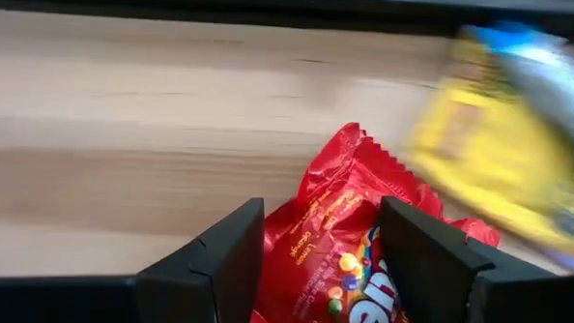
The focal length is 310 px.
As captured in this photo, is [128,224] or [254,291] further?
[128,224]

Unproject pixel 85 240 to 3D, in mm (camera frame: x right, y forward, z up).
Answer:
(-75, 119, -29)

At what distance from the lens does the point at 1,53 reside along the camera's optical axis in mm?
144

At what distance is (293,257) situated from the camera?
0.319 feet

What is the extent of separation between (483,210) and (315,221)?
70 millimetres

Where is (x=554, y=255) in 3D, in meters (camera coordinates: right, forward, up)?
(0.102, 0.116, -0.036)

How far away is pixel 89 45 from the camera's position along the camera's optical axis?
146mm

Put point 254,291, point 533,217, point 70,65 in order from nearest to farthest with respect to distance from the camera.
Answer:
point 254,291
point 533,217
point 70,65

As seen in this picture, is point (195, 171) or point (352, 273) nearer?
point (352, 273)

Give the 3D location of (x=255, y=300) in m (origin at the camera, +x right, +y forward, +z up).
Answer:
(-0.010, 0.099, -0.044)

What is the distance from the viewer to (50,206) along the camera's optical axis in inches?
4.83

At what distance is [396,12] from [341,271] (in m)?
0.113

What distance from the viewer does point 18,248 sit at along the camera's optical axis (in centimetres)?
11.8

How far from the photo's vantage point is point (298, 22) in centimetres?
14.8

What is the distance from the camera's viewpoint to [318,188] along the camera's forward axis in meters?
0.105

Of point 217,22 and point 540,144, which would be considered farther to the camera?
point 217,22

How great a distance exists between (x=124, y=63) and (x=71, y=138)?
40 millimetres

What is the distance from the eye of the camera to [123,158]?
129 mm

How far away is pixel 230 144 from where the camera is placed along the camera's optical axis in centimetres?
13.1

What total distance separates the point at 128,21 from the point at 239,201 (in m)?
0.104

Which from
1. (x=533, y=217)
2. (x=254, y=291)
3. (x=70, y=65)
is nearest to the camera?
(x=254, y=291)

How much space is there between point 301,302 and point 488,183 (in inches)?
3.44

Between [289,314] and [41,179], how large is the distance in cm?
11.0
